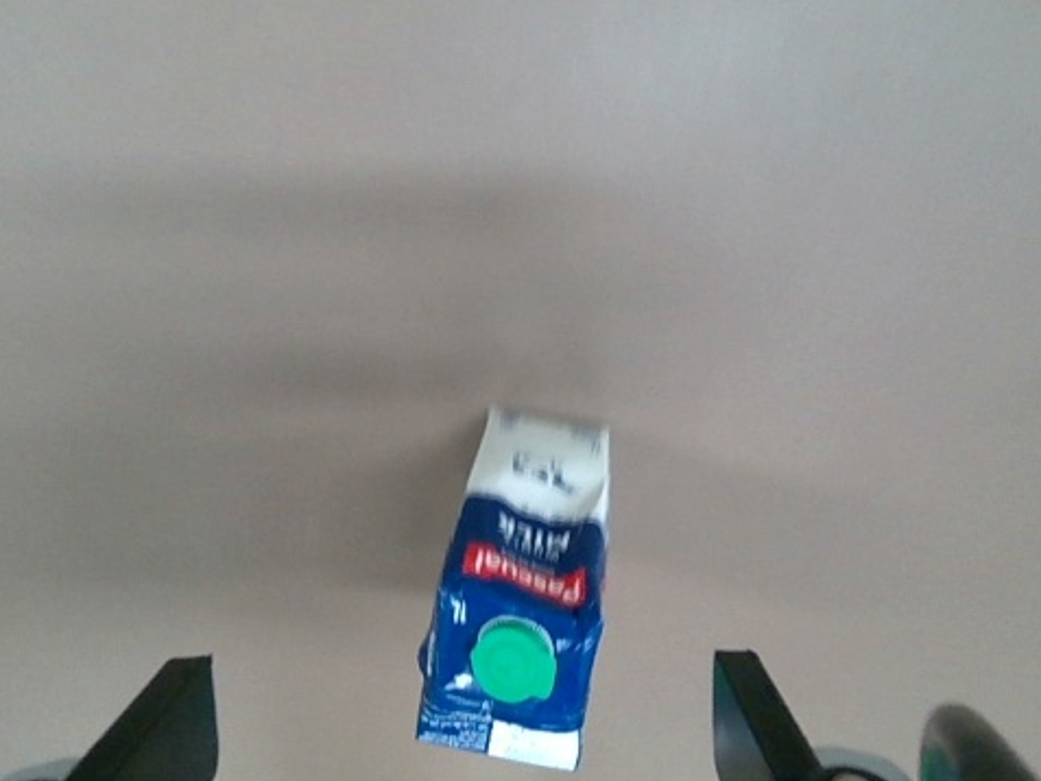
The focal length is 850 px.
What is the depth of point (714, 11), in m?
0.457
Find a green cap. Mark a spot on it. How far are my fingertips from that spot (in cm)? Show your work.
Where the fingertips would meet: pixel (464, 666), depth ≈ 16.4 cm
Green cap: pixel (511, 655), depth ≈ 34.5 cm
Ahead = object depth - fingertip depth = 34.5 - 16.4 = 18.1 cm
Right of the fingertips ≈ 0.7 cm
Down from the fingertips ≈ 6.2 cm
Straight-line distance = sqrt(ahead^2 + right^2 + down^2) = sqrt(18.1^2 + 0.7^2 + 6.2^2) = 19.1 cm
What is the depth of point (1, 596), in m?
0.583
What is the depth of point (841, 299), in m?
0.496
